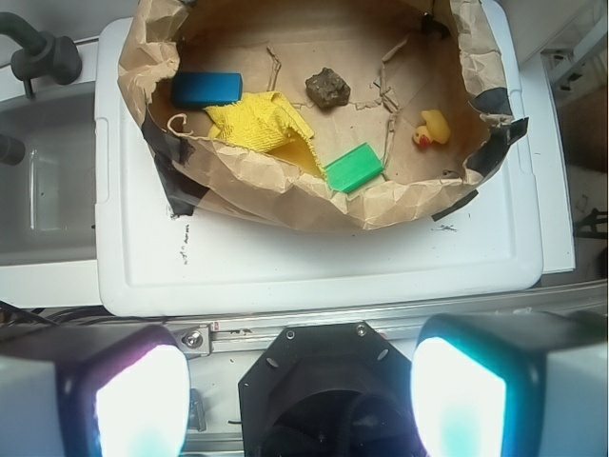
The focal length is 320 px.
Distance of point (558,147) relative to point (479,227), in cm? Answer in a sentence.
The 3D distance between point (479,227) and point (558,147) comes to 11.6 centimetres.
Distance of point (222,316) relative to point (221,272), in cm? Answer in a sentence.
The 3D distance between point (221,272) and point (222,316) comes to 4.0 centimetres.
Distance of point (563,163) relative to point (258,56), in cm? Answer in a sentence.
The 3D distance between point (258,56) and point (563,163) comes to 30.9 centimetres.
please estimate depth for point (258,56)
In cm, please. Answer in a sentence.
From the viewpoint of this photo, point (258,56) is 29.3 centimetres away.
